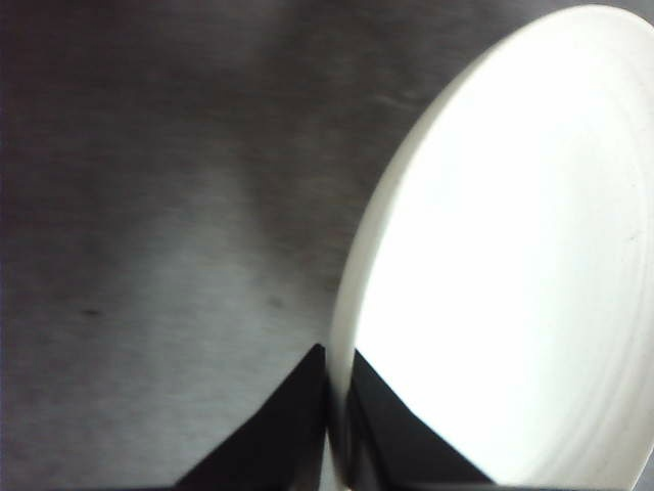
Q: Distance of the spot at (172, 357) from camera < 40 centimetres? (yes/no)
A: Yes
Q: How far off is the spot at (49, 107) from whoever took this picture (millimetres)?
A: 158 millimetres
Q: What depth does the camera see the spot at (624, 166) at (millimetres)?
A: 199 millimetres
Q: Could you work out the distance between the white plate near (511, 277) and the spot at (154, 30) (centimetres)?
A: 16.0 centimetres
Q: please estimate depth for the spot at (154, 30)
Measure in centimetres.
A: 17.0 centimetres
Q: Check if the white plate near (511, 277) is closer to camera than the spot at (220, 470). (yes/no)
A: No
